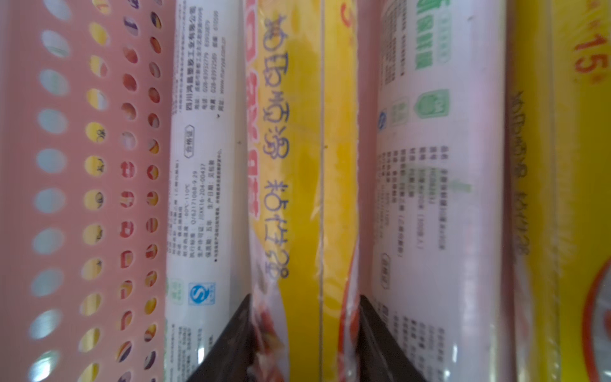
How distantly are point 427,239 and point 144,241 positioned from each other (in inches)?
5.53

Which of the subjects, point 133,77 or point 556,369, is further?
point 133,77

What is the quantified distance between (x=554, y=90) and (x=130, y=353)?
22.6 centimetres

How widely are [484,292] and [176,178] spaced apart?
131 mm

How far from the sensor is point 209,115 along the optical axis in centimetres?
9.7

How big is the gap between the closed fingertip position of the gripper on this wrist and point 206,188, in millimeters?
67

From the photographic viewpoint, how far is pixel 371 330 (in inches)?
2.83

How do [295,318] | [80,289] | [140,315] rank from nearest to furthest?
[295,318] → [80,289] → [140,315]

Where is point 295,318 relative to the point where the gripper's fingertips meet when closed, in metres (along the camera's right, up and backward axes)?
(-0.003, 0.009, 0.022)

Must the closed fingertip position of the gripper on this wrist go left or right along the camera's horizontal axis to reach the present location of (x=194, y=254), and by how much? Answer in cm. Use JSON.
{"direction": "left", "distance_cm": 4.8}

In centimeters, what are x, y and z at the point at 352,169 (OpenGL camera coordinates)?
(1.8, 0.6, -7.7)

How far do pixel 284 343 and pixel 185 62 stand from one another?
0.381 feet

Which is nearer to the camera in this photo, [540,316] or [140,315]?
[540,316]

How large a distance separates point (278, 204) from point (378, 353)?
0.169 feet

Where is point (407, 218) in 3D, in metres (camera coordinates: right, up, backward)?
(0.042, -0.011, -0.084)

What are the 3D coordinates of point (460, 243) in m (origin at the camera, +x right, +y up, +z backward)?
(0.057, -0.018, -0.077)

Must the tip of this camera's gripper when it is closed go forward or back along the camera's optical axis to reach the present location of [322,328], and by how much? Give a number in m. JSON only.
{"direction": "back", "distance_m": 0.022}

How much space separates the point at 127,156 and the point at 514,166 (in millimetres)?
183

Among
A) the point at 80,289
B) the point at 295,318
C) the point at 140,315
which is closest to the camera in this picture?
the point at 295,318

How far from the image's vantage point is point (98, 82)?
98 mm

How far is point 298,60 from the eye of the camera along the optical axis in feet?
0.240

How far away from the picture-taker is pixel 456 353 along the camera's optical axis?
0.250 ft

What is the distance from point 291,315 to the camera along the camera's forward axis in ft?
0.240

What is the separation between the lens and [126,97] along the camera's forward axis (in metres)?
0.109

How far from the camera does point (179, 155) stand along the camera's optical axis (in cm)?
9.8

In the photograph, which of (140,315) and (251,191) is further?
(140,315)

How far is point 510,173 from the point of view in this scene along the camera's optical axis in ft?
0.315
